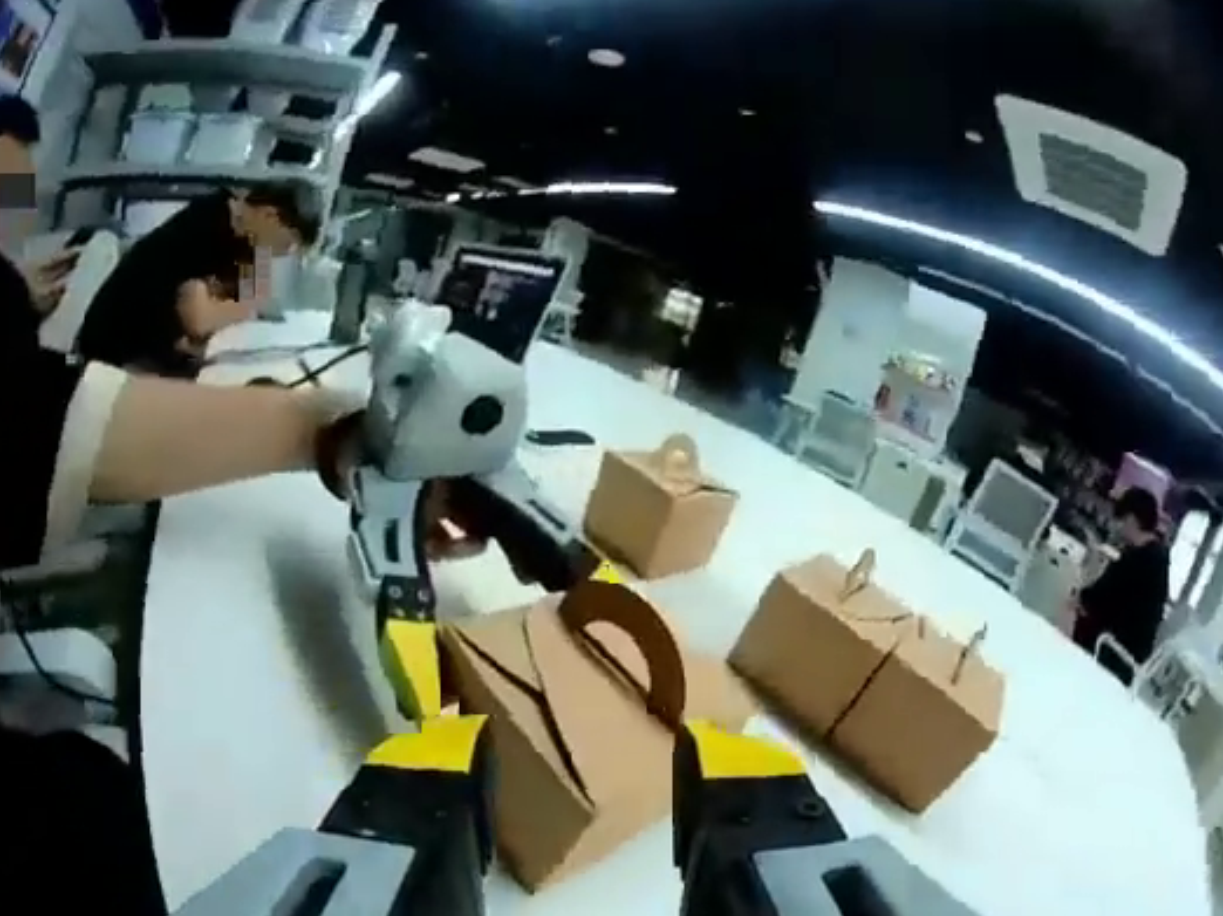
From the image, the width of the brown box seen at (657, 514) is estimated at 127 mm.
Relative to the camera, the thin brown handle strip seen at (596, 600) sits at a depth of 188 mm.
